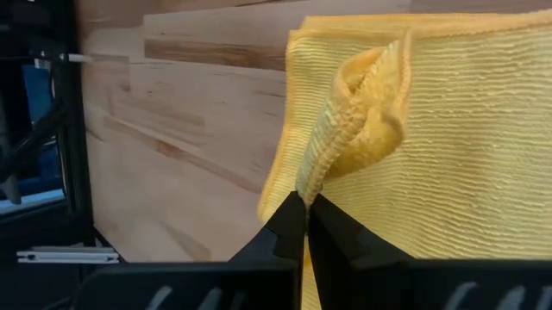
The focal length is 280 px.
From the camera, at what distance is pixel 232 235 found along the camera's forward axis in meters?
0.257

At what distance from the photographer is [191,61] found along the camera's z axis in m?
0.258

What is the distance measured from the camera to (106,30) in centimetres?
36.4

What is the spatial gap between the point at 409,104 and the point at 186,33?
0.213 meters

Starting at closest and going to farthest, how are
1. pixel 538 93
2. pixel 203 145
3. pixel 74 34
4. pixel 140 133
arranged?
pixel 538 93
pixel 203 145
pixel 140 133
pixel 74 34

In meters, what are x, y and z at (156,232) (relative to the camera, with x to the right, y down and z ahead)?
(-0.161, 0.098, 0.357)

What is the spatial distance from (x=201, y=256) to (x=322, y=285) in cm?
24.7

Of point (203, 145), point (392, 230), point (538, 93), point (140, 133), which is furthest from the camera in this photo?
point (140, 133)

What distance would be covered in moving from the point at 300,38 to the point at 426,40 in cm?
6.7

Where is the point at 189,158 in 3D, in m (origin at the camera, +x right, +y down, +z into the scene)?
(-0.094, 0.003, 0.283)

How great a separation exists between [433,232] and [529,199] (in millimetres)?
39

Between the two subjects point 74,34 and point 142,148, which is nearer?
point 142,148

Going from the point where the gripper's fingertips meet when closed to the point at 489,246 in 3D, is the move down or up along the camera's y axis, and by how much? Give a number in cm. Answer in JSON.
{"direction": "down", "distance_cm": 2.0}

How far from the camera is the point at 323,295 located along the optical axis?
0.079 meters

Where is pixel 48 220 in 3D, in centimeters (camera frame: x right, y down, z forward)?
(-41.4, 11.4, 49.1)

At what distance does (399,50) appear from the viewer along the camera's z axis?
0.125 metres

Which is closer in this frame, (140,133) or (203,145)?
(203,145)

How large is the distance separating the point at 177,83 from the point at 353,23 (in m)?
0.192

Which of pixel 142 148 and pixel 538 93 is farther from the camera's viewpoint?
pixel 142 148

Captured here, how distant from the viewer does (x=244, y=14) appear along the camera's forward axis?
20.8 centimetres

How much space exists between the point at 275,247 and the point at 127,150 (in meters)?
0.378

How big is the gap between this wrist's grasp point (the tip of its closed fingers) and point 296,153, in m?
0.066

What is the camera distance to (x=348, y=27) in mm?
148

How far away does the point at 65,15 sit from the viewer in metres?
0.414

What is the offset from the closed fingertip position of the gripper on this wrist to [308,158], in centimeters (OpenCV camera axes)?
(0.0, -1.7, 0.4)

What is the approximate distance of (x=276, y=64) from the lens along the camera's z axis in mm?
196

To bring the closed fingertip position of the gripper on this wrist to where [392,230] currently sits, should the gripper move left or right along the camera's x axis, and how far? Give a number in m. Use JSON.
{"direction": "right", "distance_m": 0.045}
